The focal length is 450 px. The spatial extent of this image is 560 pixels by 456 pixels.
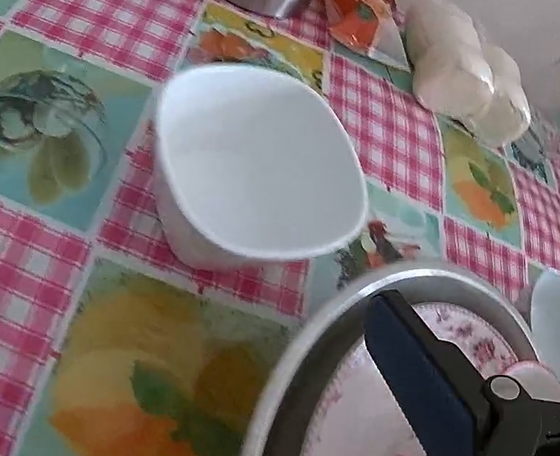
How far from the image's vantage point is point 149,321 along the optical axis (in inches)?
8.41

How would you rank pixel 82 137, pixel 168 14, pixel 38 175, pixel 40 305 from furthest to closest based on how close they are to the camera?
pixel 168 14 → pixel 82 137 → pixel 38 175 → pixel 40 305

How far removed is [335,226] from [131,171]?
0.390 feet

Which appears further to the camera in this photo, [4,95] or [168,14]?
[168,14]

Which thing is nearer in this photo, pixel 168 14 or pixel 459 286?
pixel 459 286

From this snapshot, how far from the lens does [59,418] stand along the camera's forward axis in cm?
17.3

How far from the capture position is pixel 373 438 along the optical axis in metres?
0.211

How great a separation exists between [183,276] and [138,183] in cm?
6.0

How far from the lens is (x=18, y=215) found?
19.9cm

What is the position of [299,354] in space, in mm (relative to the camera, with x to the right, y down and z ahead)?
(10, 52, 180)

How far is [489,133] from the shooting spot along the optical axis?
0.430m

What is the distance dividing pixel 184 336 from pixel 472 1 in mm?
560

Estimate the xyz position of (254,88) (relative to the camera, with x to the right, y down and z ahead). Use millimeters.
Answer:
(-13, -78, 242)

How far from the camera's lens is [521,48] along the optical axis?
55.9 centimetres

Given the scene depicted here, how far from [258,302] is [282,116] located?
0.354 feet

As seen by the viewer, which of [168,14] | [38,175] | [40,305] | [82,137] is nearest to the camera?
[40,305]

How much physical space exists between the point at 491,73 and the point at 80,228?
386 millimetres

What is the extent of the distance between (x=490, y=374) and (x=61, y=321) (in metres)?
0.250

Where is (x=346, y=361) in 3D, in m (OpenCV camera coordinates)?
(0.032, 0.060, 0.193)

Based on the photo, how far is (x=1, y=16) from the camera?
9.37 inches

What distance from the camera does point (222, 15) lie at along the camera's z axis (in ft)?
1.121

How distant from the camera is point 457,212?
371 mm

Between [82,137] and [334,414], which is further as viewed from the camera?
[82,137]
